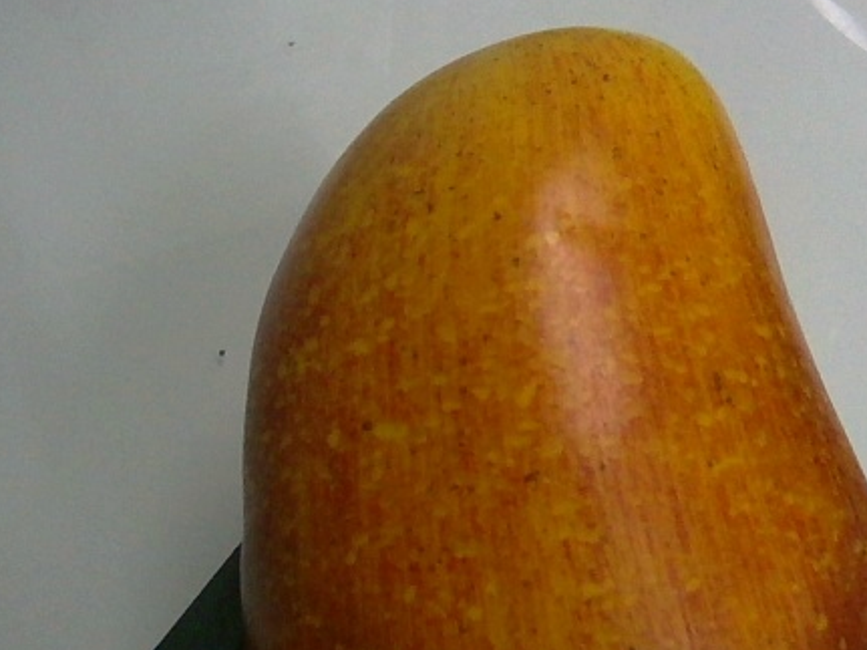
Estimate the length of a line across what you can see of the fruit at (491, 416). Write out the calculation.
Real size ≈ 5.1 cm
Endpoints: (246, 416), (833, 416)
Size in pixels = 833 − 246 = 587 px
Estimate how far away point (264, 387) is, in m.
0.07
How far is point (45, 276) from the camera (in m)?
0.15
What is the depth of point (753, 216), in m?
0.08
